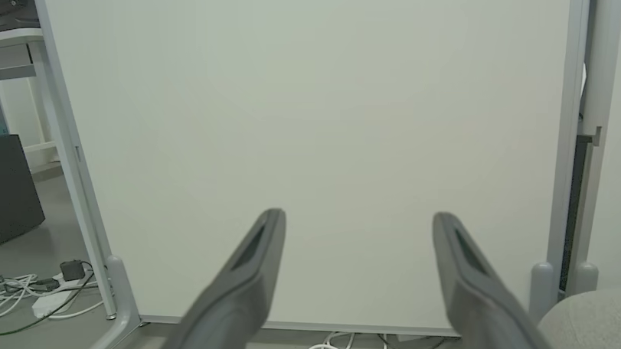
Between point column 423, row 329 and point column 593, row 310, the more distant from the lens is point column 423, row 329.
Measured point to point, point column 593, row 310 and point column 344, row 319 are 540 mm apart.
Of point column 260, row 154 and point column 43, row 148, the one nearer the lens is point column 260, row 154.
